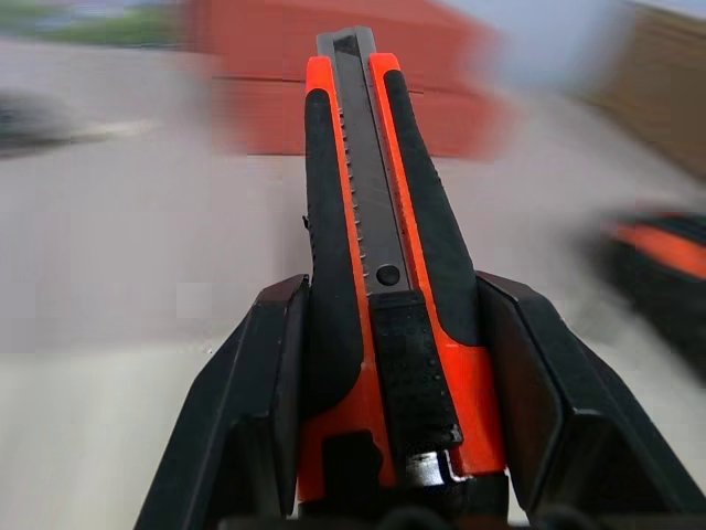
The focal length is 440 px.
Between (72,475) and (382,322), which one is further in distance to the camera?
(72,475)

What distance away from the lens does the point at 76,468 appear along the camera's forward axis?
0.159 metres

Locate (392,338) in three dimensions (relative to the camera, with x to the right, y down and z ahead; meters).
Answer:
(0.007, 0.013, 0.081)

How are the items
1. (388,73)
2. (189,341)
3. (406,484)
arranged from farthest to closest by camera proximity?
(189,341) > (388,73) > (406,484)

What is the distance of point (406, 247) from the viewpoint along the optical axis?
10.0cm

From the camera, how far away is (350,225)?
10.4 cm

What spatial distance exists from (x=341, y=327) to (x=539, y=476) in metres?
0.041

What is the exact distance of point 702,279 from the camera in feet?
0.805

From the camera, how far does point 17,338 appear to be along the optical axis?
0.195 m

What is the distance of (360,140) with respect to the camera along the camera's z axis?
0.124 metres

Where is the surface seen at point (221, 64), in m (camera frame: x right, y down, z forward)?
(-0.084, -0.132, 0.280)

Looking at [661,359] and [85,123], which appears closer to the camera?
[661,359]

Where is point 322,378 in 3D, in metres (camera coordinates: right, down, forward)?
(-0.005, 0.020, 0.078)

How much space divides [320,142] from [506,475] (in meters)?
0.091

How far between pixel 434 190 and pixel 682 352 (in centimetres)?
22.0

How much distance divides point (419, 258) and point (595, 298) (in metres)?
0.229

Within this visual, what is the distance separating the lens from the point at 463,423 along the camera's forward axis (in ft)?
0.239

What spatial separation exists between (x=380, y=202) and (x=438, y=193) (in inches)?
0.58

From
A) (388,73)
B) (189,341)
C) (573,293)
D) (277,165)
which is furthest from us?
(277,165)

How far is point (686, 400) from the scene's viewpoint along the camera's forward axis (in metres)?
0.230

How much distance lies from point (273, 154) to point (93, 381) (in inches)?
8.24

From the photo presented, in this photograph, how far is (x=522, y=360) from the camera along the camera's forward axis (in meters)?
0.068

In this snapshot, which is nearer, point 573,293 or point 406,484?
point 406,484
